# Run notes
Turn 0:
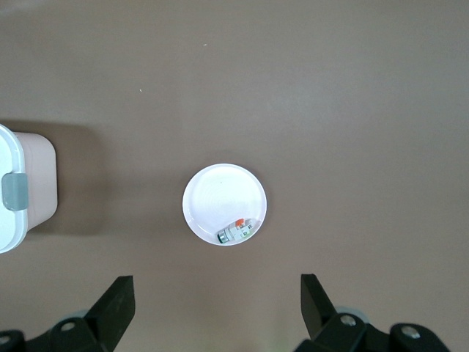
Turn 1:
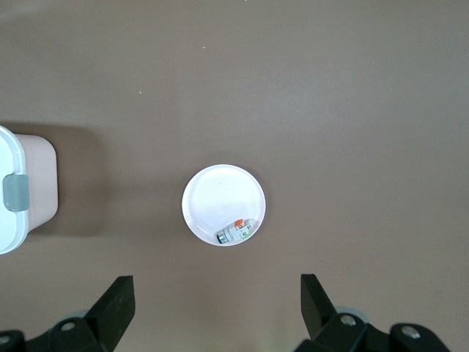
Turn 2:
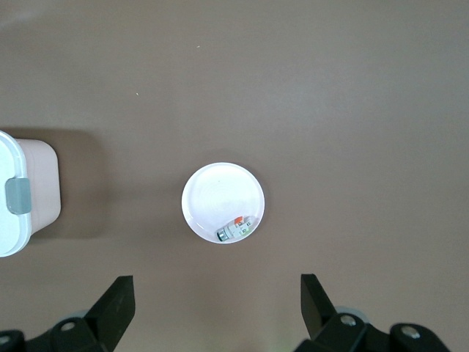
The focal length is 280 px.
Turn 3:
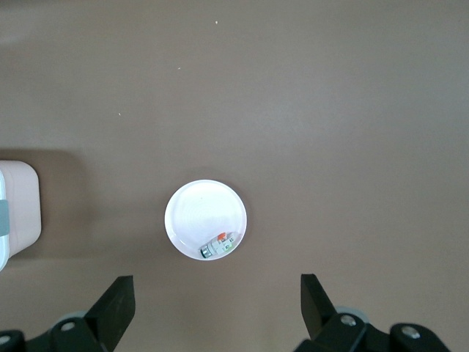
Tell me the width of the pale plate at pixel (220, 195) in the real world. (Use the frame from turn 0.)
19 centimetres
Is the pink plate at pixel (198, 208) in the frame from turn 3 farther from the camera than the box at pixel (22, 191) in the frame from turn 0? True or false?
true
